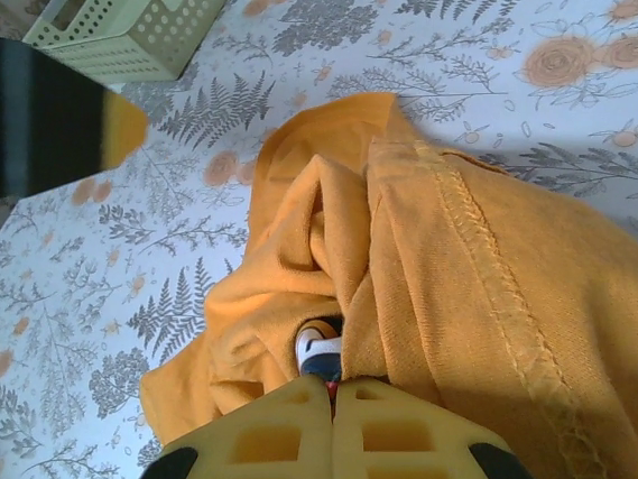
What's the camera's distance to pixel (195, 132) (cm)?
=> 46.3 cm from the camera.
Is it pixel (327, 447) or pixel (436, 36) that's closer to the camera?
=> It looks like pixel (327, 447) is nearer.
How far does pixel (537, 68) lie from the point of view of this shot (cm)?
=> Its depth is about 29.8 cm.
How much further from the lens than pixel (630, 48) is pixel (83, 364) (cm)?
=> About 11.9 cm.
